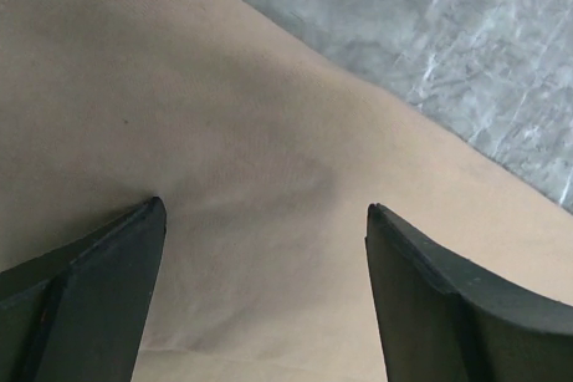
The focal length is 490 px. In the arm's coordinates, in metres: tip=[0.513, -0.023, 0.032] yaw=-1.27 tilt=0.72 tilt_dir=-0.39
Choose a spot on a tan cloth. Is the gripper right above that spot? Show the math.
Tan cloth: pixel (73, 76)
Going straight down, the gripper lands at: (239, 193)
Gap right in the picture: about -0.045 m
Gap up in the picture: about 0.042 m
Picture right, in the arm's axes = (cos(yaw), sin(yaw)) = (cos(-1.27), sin(-1.27)) = (0.296, -0.955)
Picture up, in the arm's axes = (-sin(yaw), cos(yaw)) = (0.955, 0.296)
Move = gap right * picture right + gap up * picture up = -0.045 * (0.296, -0.955) + 0.042 * (0.955, 0.296) = (0.027, 0.055) m
Target = tip + move = (0.513, -0.023) + (0.027, 0.055) = (0.540, 0.032) m
Distance to move = sqrt(0.027^2 + 0.055^2) = 0.061 m
Lined up (within 0.02 m)? 0.061 >= 0.02, so no
